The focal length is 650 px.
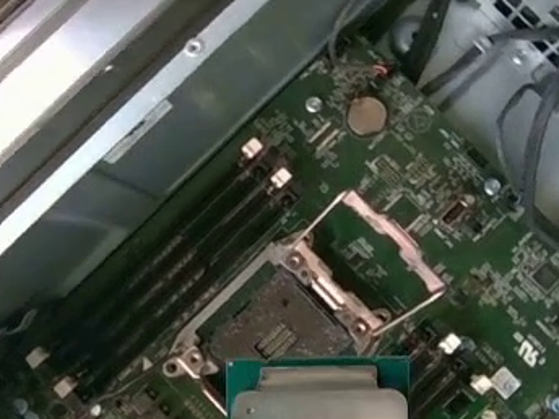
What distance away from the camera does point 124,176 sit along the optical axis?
25.4 cm

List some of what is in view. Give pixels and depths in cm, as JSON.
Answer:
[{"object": "cpu cover", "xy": [372, 252], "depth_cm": 32.9}]

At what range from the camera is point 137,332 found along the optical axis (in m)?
0.328

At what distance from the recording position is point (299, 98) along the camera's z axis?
336mm

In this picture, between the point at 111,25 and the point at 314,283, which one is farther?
the point at 111,25

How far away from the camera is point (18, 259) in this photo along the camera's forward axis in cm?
24.8

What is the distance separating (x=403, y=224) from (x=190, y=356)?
0.126 meters

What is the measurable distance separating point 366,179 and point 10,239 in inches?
7.59

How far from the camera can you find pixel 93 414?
32.0 centimetres

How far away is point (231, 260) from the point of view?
0.328 m

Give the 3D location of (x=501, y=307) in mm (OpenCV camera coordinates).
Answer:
(112, 50, 325)

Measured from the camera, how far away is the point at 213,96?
0.263 metres

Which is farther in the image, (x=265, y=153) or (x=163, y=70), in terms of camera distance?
(x=265, y=153)

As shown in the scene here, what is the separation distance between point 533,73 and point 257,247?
6.94 inches

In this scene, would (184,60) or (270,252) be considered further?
(270,252)

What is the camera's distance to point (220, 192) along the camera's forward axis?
330 millimetres

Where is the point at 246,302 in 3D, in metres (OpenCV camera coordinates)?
(-0.017, 0.047, 0.326)

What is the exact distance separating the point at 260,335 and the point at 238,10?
7.18 inches
